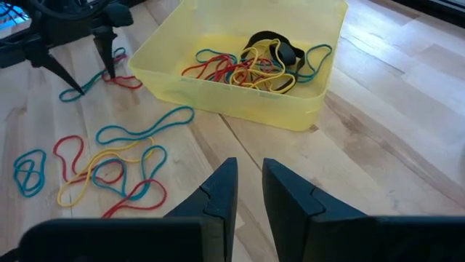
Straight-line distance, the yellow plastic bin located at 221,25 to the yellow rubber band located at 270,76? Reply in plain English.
Measured point to point, the yellow plastic bin located at 221,25 and the yellow rubber band located at 270,76 are 16.9 centimetres apart.
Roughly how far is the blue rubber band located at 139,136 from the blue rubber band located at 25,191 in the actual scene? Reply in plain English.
The estimated distance from the blue rubber band located at 25,191 to the blue rubber band located at 139,136 is 15.6 centimetres.
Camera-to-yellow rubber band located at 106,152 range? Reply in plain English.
The camera is separated from the yellow rubber band located at 106,152 by 31.6 centimetres.
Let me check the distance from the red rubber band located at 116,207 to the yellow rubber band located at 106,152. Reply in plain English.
In the real scene, the red rubber band located at 116,207 and the yellow rubber band located at 106,152 are separated by 8.5 centimetres, point to point.
